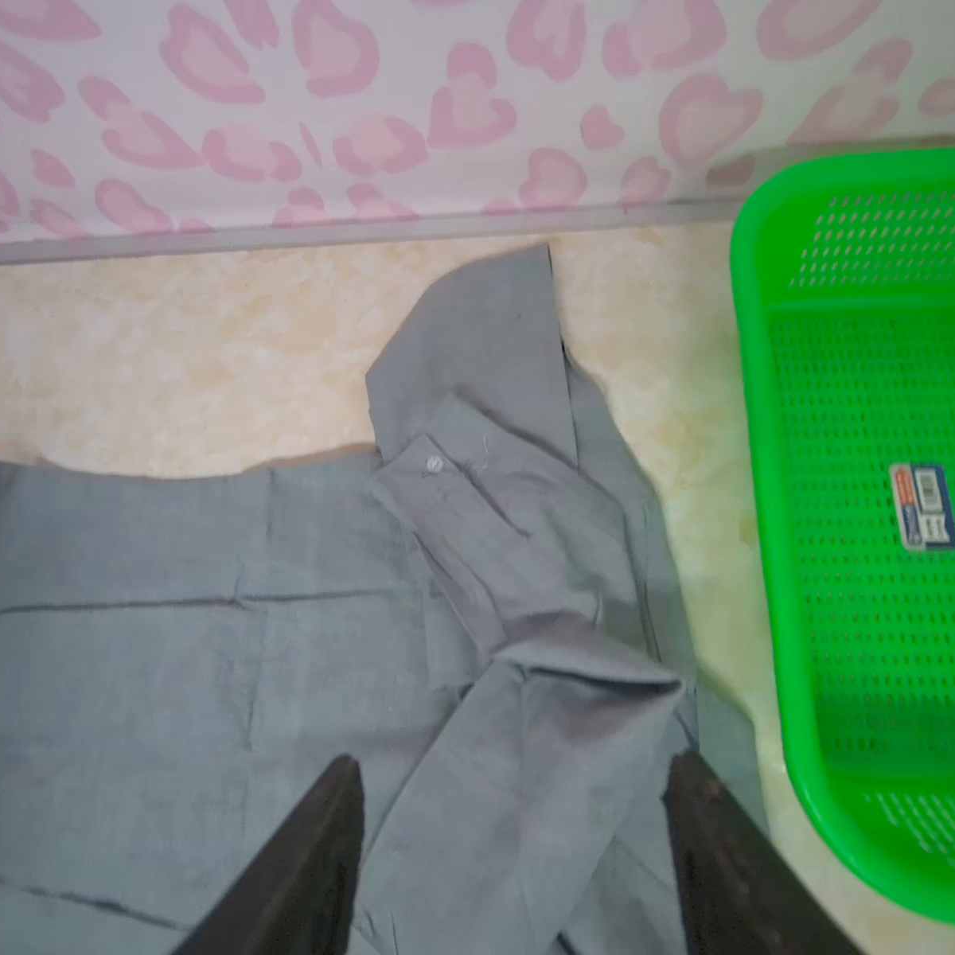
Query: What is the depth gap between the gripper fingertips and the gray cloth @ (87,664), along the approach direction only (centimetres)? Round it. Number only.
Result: 22
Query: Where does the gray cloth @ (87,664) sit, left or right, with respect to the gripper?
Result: left
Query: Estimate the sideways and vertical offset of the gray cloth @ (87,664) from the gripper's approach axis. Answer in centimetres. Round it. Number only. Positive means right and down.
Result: [-29, 19]
